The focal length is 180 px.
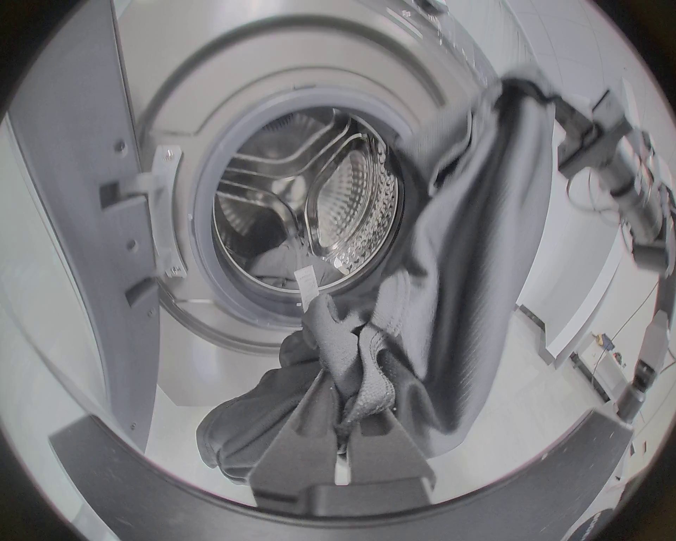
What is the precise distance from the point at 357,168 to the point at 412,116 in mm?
318

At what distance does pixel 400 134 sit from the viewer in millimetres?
175

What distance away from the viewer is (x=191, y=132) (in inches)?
4.21

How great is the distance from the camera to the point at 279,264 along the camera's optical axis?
1.306ft

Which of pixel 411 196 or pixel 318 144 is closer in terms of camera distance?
pixel 411 196

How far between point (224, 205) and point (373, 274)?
0.399 metres

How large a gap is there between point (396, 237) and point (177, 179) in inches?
13.40

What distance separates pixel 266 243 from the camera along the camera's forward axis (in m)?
0.502

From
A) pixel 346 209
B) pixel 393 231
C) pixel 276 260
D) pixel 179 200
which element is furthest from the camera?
pixel 346 209

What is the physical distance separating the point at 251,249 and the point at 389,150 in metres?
0.429

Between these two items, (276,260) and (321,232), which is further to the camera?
(321,232)

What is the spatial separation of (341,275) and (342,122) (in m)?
0.404

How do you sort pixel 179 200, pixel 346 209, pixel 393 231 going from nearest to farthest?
pixel 179 200 → pixel 393 231 → pixel 346 209

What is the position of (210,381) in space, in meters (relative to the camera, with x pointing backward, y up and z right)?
(-0.274, -0.215, -0.245)

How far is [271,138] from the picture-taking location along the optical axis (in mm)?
359

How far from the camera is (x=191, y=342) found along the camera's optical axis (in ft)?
0.692

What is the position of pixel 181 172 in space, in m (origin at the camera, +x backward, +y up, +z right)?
(-0.120, 0.087, -0.140)

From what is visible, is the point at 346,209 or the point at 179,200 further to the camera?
the point at 346,209

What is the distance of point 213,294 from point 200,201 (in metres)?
0.116

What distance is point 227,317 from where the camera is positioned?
22.7 centimetres

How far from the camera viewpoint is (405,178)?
10.32 inches

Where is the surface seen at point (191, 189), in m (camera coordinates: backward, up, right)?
(-0.131, 0.073, -0.134)

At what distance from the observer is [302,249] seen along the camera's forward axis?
1.579 ft
